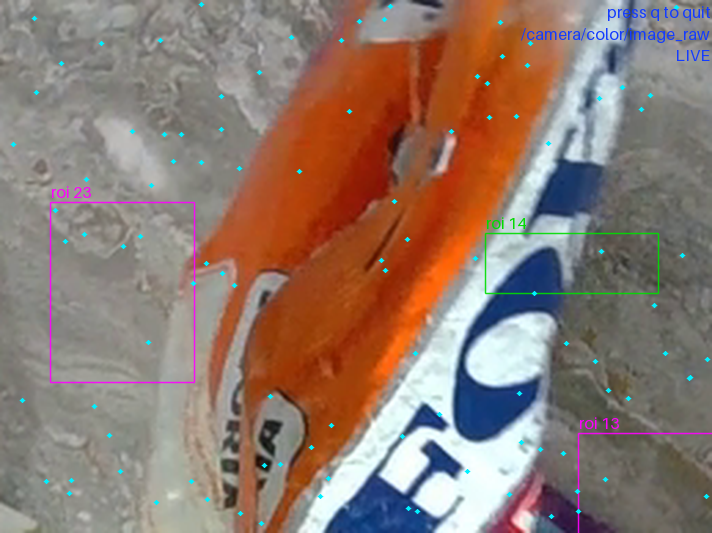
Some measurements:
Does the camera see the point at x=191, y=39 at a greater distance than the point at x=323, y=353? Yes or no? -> yes
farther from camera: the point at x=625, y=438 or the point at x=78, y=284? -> point at x=78, y=284
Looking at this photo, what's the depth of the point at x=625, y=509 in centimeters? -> 27.3
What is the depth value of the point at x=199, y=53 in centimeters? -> 32.1
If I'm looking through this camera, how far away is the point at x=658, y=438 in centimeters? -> 27.2
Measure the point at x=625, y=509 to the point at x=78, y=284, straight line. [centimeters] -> 16.9
